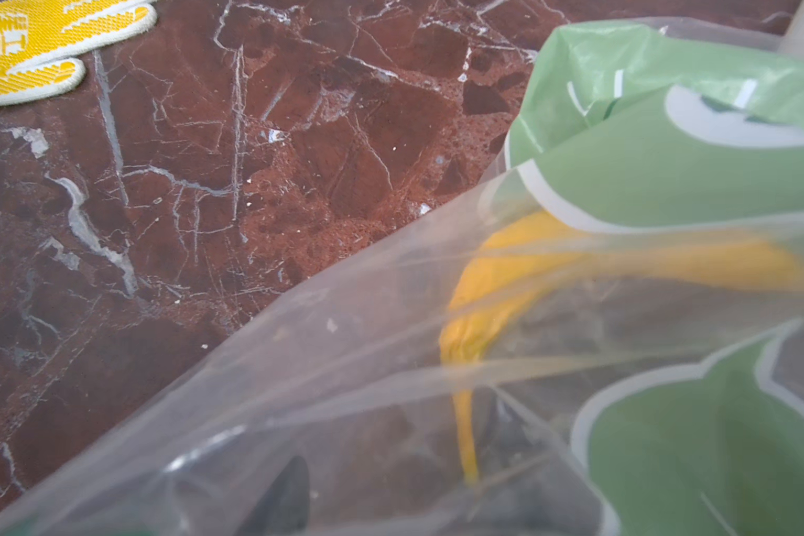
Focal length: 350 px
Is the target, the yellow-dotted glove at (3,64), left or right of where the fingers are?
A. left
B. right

A.

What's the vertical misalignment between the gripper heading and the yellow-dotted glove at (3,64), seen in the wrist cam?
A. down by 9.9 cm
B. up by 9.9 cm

B.

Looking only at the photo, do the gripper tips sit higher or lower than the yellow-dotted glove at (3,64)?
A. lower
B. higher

A.

